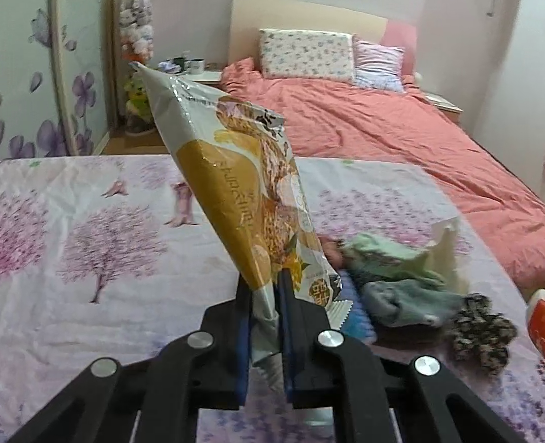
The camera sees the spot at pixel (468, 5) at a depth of 6.2 feet.
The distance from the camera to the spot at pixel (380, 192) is 1.5 feet.
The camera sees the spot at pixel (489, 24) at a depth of 6.5 feet.
